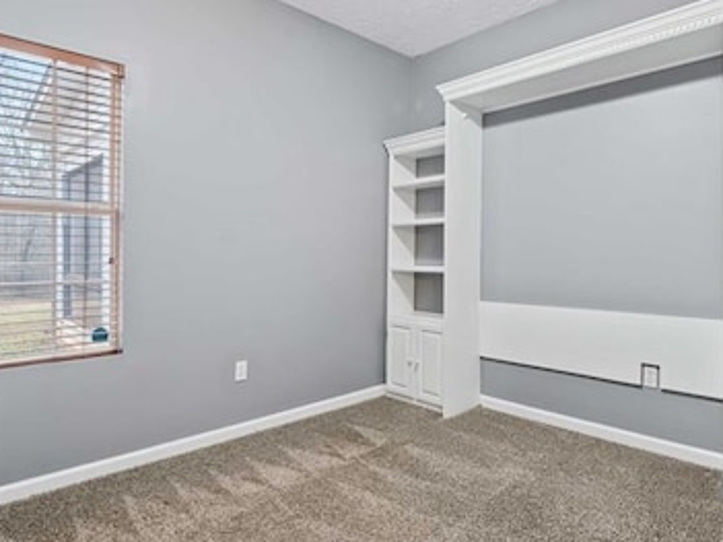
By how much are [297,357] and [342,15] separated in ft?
7.83

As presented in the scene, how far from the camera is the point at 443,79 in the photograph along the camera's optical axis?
4029 mm

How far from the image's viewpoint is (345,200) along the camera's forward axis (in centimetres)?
387

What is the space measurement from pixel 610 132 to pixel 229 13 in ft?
7.93

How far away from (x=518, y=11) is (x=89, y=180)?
9.33 ft

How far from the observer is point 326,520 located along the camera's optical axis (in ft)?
7.43

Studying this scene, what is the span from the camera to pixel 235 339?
10.9ft

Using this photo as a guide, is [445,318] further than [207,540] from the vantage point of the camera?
Yes

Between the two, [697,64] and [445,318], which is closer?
[697,64]

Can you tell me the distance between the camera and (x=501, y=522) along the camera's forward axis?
2.18 m

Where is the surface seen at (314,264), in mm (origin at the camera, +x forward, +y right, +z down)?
(3708, -308, -50)

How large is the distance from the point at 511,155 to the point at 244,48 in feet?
6.17

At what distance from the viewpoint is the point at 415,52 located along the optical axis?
4.21m

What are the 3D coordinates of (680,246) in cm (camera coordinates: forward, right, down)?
(268, 176, -14)

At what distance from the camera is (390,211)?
13.4ft

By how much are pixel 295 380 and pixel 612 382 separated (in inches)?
80.1

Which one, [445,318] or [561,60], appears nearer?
[561,60]

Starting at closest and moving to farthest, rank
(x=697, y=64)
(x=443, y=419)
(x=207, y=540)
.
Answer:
(x=207, y=540) < (x=697, y=64) < (x=443, y=419)

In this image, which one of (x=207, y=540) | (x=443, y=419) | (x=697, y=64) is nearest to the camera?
(x=207, y=540)

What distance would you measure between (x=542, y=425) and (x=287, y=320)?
5.96ft

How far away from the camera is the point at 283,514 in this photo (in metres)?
2.34

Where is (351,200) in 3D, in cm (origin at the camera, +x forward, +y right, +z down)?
(390, -5, -53)

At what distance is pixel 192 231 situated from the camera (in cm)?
313
